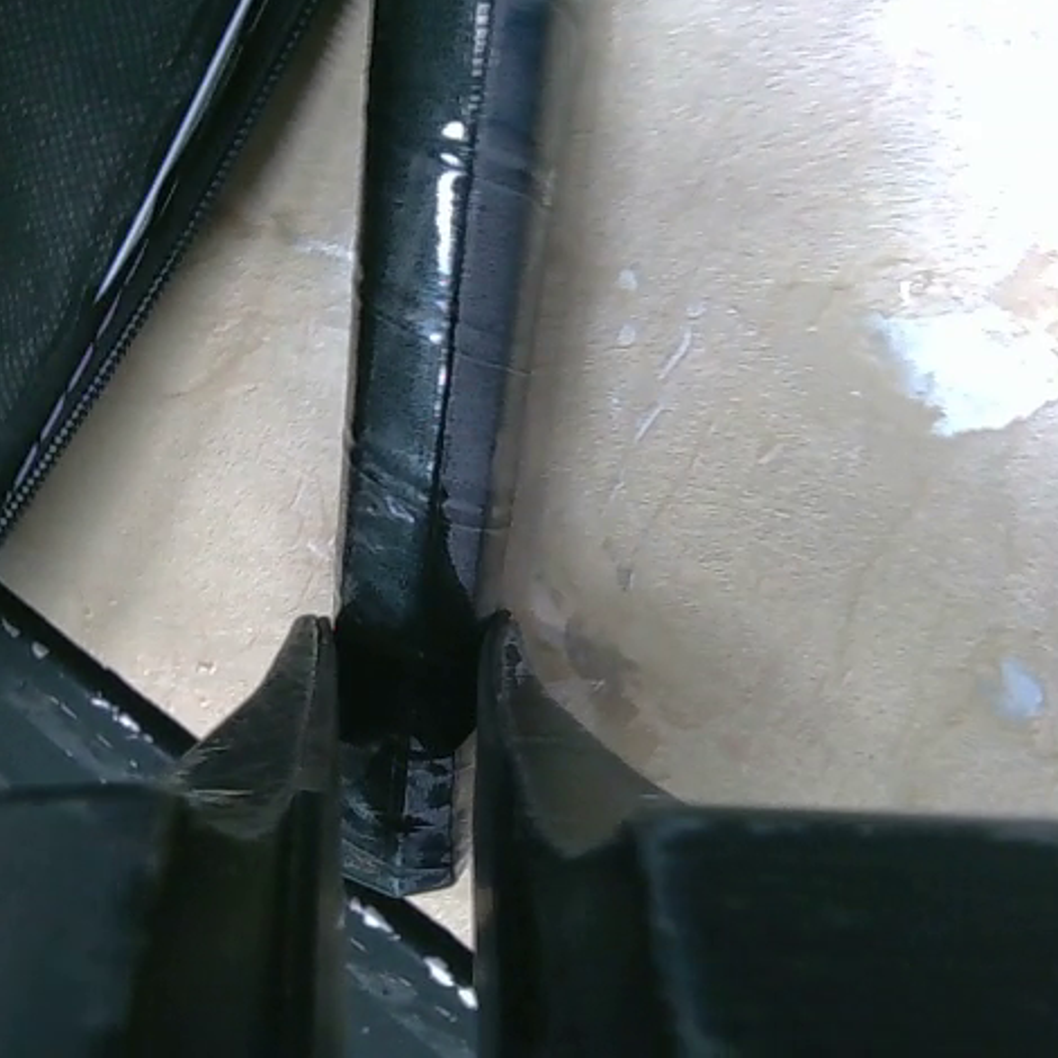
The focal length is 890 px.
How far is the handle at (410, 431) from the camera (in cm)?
12.4
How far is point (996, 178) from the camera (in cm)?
10.7
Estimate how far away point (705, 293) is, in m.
0.124
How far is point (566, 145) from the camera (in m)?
0.124
